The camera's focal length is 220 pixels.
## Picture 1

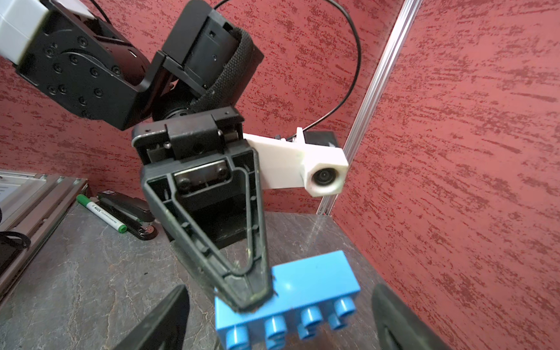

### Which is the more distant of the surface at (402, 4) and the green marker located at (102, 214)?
The surface at (402, 4).

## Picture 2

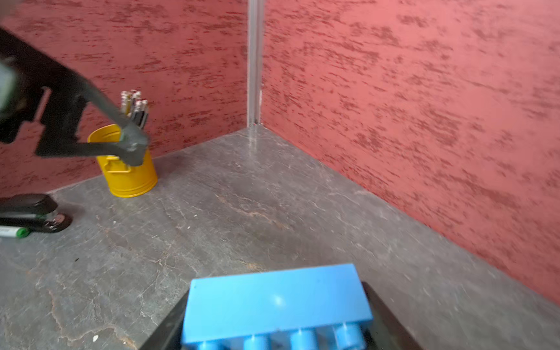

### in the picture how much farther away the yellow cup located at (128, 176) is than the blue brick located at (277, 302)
35.6 centimeters.

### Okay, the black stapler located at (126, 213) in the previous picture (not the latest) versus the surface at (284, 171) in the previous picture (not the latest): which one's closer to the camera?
The surface at (284, 171) in the previous picture (not the latest).

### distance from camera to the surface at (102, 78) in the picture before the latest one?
15.8 centimeters.

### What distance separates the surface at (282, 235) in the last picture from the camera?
42.5 centimeters.

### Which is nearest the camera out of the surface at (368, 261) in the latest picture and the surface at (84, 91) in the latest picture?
The surface at (84, 91) in the latest picture.

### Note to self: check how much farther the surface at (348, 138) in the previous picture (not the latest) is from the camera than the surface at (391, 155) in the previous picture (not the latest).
11.5 centimeters.

